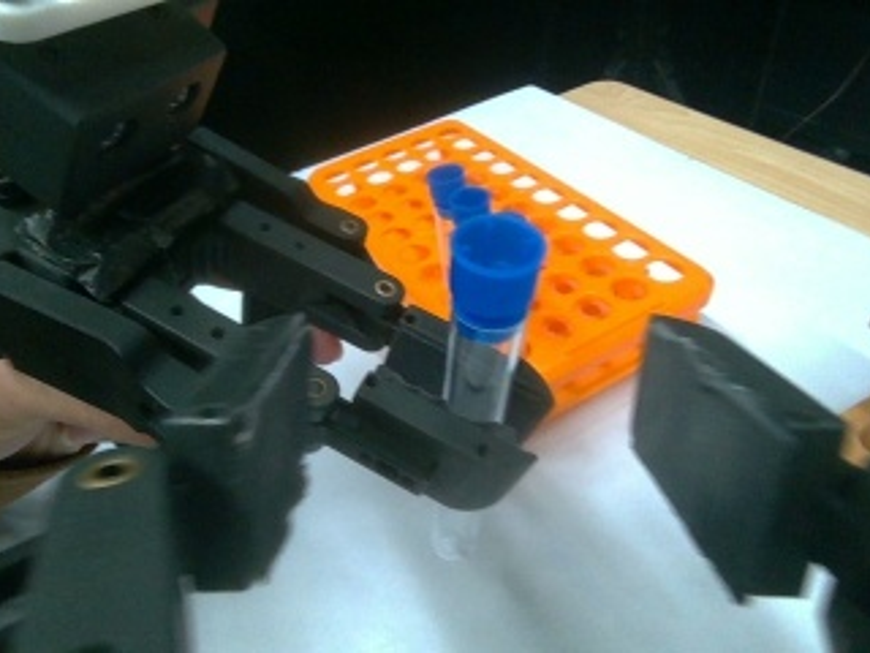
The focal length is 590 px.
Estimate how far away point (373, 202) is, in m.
0.371
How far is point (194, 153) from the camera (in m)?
0.151
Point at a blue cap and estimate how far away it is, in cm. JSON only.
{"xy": [498, 243], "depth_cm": 10.3}
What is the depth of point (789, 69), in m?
1.303
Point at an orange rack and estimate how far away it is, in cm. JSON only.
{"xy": [618, 278], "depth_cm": 28.3}
